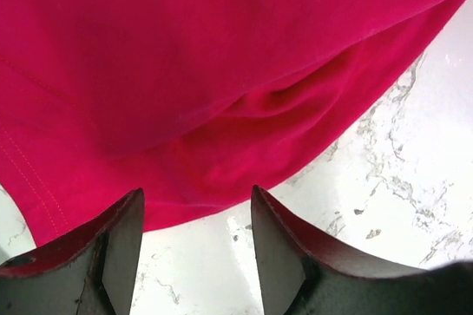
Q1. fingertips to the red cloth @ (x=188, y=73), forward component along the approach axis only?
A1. 39 mm

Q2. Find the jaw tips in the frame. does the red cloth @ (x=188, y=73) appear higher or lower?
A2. higher

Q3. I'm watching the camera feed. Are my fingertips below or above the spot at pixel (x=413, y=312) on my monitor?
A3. above

